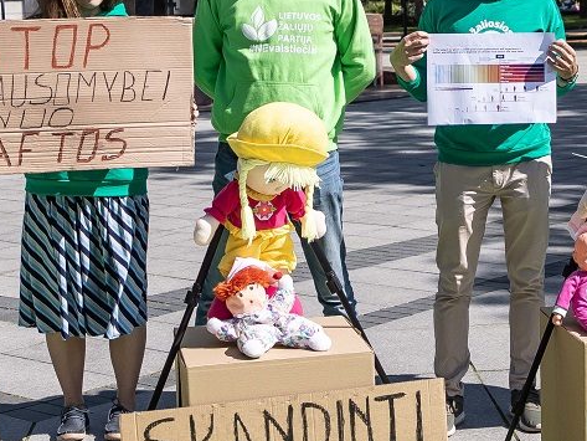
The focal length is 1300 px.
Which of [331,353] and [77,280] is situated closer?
[331,353]

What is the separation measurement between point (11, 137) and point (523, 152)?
6.15 feet

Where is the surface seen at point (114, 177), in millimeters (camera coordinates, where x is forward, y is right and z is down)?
(4812, -660, -161)

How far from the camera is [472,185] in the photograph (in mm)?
4884

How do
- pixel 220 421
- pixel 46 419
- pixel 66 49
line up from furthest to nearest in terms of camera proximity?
1. pixel 46 419
2. pixel 66 49
3. pixel 220 421

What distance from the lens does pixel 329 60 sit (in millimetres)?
4751

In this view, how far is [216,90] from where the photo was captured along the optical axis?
4.89 m

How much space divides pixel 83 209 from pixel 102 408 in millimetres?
1048

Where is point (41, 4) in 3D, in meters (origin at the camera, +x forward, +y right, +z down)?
(4.75, -0.92, -0.79)

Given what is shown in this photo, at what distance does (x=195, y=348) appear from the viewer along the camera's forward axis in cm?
372

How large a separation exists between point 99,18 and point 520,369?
82.9 inches

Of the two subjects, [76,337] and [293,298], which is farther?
[76,337]

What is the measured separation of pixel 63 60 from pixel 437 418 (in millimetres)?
1742

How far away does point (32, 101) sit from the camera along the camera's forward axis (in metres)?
4.34

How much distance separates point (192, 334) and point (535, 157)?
169cm

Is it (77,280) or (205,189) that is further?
(205,189)

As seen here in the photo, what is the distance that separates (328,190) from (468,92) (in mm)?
632

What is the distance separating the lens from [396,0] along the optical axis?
242 ft

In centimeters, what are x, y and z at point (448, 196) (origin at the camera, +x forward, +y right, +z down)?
(493, 59, -9)

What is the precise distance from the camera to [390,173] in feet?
40.1

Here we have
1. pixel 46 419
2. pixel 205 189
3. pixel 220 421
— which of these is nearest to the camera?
pixel 220 421

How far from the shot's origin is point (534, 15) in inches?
187

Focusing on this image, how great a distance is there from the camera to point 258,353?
11.7ft
